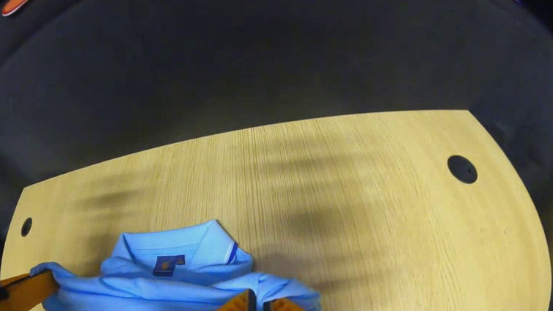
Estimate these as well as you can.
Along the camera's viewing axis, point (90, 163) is 0.365 m out.
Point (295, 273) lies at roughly 0.213 m from the camera.
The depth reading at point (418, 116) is 0.381 m.
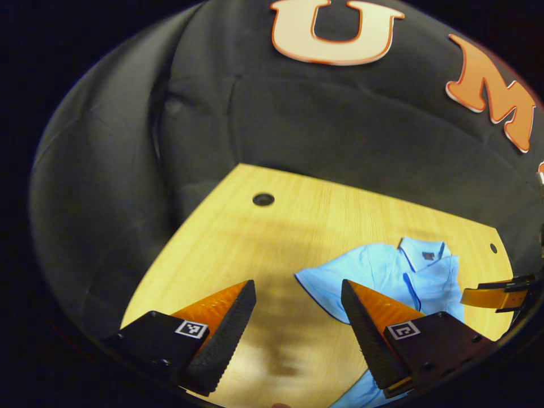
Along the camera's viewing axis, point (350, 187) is 0.505 m out.
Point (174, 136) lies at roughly 0.448 m from the camera.
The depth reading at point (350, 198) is 0.469 m.
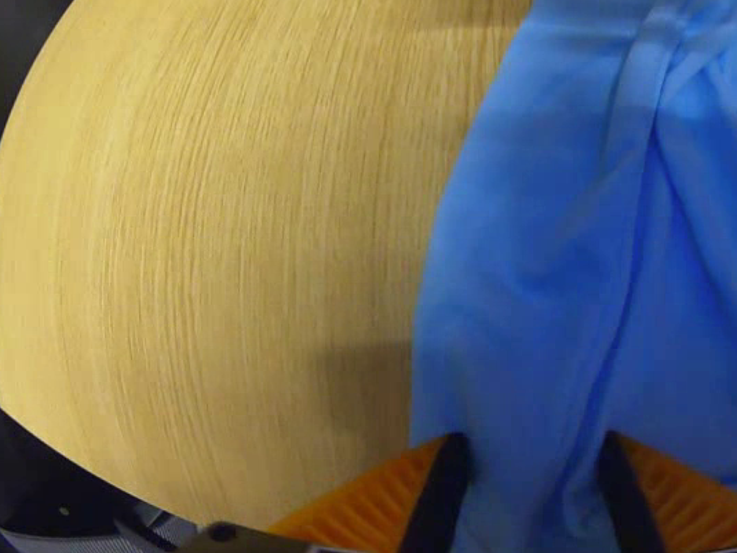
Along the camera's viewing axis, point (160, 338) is 0.175 m out.
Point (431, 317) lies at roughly 0.132 m from the camera.
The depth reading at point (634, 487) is 0.083 m.
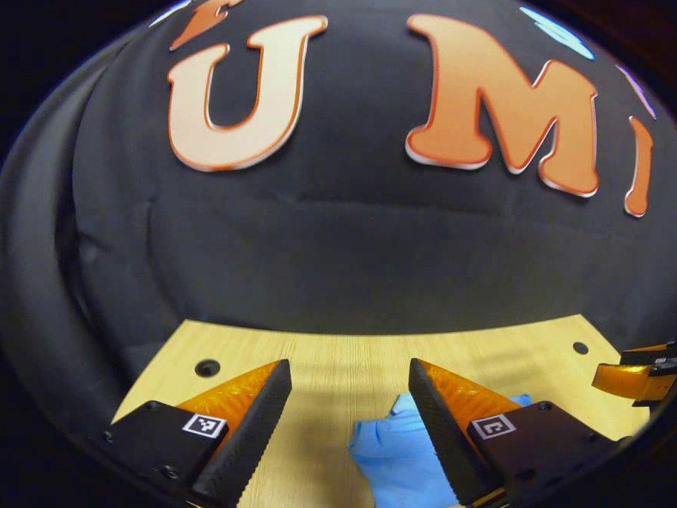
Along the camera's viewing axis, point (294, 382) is 0.385 m out.
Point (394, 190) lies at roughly 0.326 m from the camera.
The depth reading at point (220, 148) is 0.329 m.
